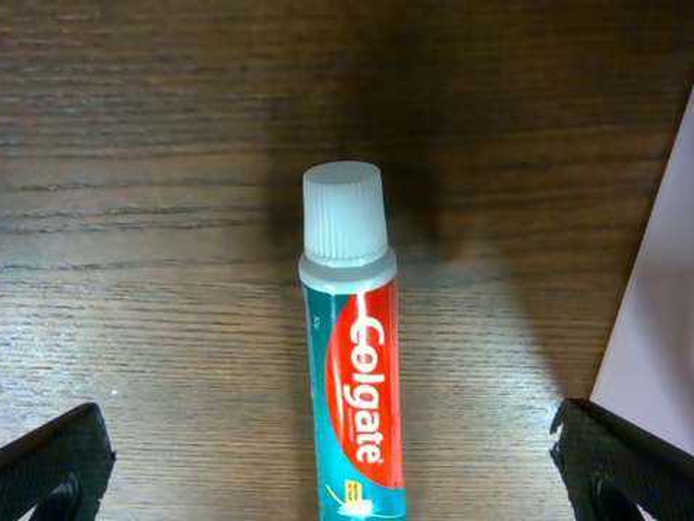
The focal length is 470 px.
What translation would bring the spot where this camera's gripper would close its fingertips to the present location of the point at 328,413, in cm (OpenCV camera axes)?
(-0.2, 0.4, 2.2)

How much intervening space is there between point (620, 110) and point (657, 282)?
0.044 metres

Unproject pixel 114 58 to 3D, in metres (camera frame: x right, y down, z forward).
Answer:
(-0.049, -0.043, 0.098)

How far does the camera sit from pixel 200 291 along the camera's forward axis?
12.1cm

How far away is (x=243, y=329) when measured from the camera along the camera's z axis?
127mm

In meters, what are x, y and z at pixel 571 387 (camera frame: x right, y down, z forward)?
(0.065, 0.037, 0.137)

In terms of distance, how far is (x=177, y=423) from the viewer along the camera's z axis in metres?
0.140

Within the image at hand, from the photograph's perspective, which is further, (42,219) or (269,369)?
(269,369)

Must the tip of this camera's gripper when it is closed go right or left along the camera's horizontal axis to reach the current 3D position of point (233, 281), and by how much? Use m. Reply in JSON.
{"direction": "left", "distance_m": 0.026}

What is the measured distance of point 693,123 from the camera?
103 millimetres

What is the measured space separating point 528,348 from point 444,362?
23 millimetres

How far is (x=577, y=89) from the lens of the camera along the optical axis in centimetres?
10.2

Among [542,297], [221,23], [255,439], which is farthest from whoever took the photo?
[255,439]

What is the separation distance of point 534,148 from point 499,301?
0.040 m

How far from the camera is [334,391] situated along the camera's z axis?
0.112 metres

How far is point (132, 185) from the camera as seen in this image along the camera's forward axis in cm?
10.9

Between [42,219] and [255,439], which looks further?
[255,439]

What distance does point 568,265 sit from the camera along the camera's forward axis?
0.120m

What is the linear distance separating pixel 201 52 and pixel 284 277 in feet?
0.180

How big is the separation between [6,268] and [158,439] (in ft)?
0.216

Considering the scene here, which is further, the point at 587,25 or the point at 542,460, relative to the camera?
the point at 542,460

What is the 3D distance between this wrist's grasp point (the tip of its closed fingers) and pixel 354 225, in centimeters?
4.1

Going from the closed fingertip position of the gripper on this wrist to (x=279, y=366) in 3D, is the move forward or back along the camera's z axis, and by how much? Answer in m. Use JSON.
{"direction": "forward", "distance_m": 0.037}

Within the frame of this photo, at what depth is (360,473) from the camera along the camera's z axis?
0.415 feet

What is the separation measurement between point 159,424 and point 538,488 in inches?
4.86

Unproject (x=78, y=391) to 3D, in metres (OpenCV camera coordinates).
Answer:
(-0.078, 0.038, 0.135)

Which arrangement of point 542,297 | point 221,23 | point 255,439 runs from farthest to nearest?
point 255,439 → point 542,297 → point 221,23
